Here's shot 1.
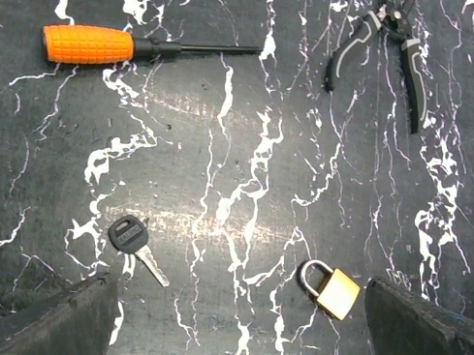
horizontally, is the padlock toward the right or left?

Right.

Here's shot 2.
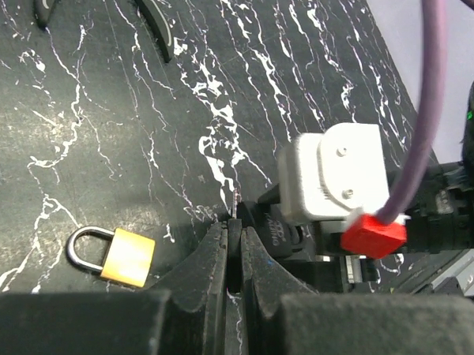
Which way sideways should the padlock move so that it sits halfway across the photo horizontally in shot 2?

Right.

